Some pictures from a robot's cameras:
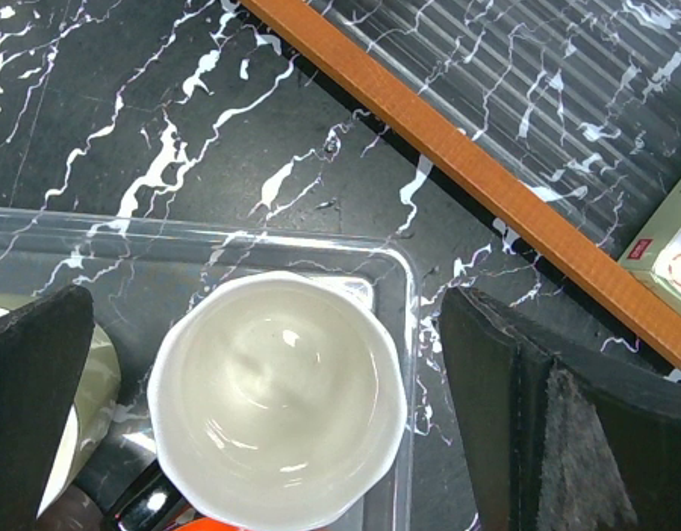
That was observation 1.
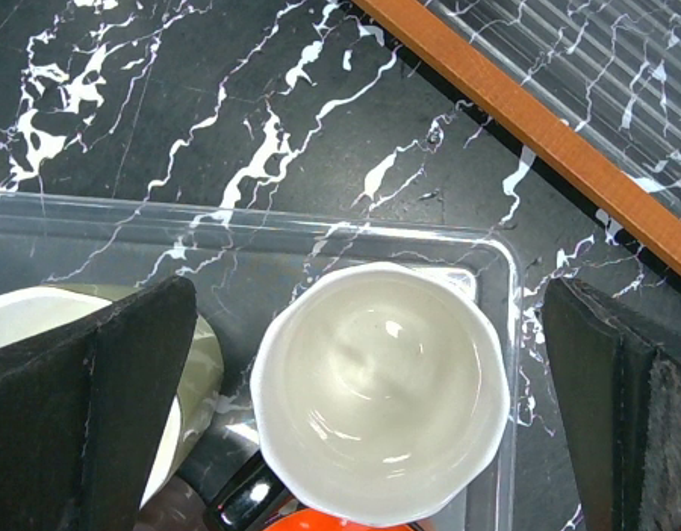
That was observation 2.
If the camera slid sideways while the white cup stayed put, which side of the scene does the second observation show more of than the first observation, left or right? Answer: left
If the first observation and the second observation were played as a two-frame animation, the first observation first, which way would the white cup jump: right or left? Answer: right
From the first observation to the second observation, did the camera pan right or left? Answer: left
